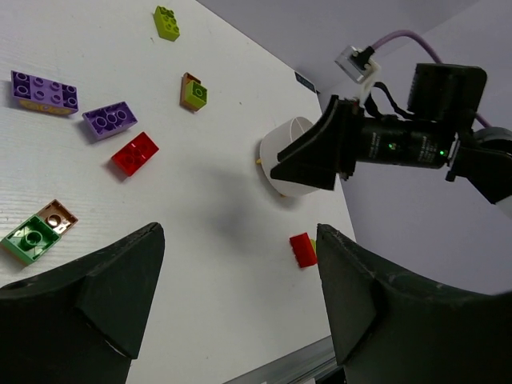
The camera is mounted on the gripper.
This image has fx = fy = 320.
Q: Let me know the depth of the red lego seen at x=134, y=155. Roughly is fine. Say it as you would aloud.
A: forty centimetres
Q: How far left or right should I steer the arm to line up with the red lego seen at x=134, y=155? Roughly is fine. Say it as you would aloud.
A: left by fourteen centimetres
